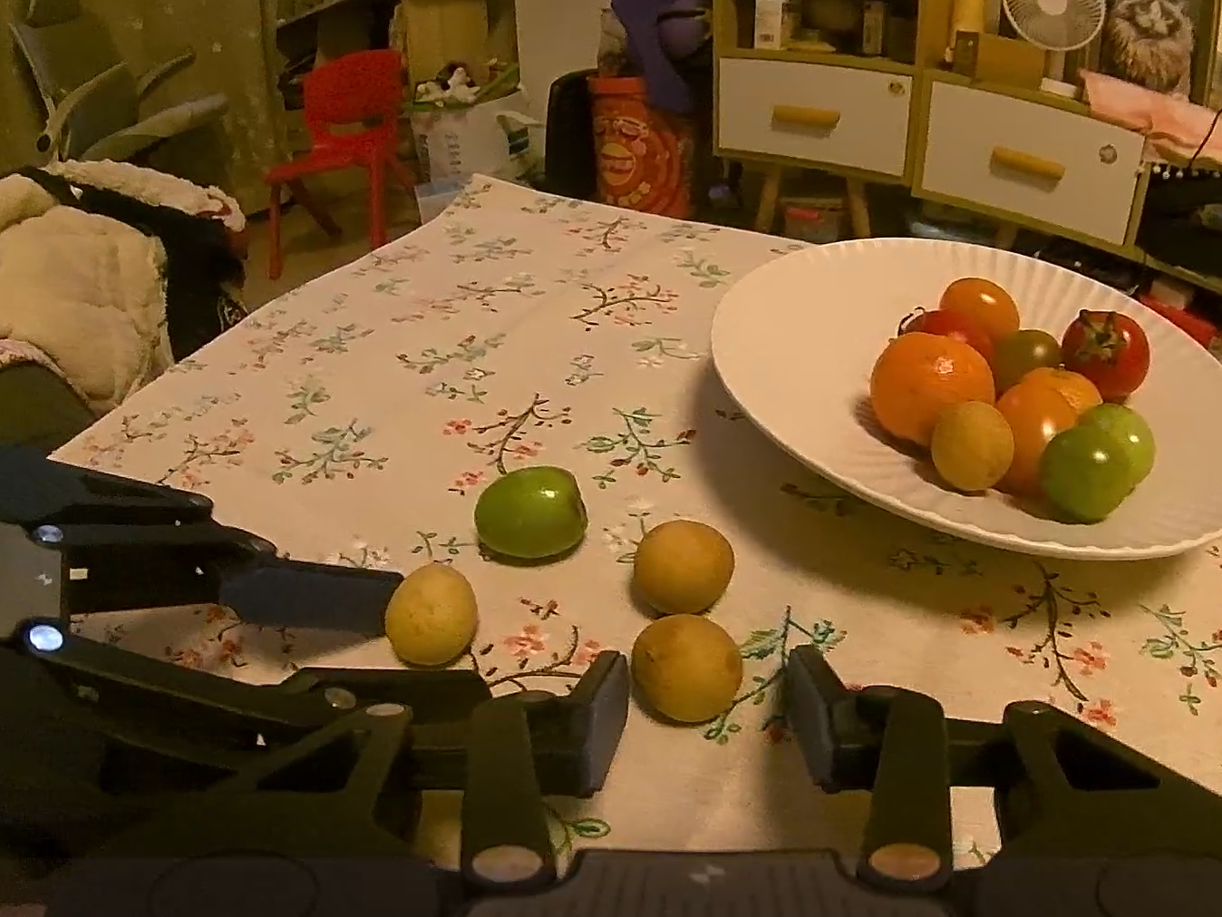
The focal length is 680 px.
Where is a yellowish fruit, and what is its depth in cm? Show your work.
Location: (687, 668)
Endpoints: (656, 620), (718, 714)
Size in pixels = sqrt((718 - 656)**2 + (714 - 620)**2) = 113 px
Real size ~ 2.7 cm
Distance from the camera = focal length * real size / size in pixels = 680 * 2.7 / 113 = 16.2 cm
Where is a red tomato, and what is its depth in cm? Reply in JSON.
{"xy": [1105, 345], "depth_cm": 21.3}
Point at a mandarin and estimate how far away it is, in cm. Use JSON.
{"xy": [924, 374], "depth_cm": 20.3}
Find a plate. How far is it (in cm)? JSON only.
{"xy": [798, 336], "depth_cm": 25.6}
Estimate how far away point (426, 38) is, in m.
1.345
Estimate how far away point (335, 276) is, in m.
0.393
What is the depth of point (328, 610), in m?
0.160
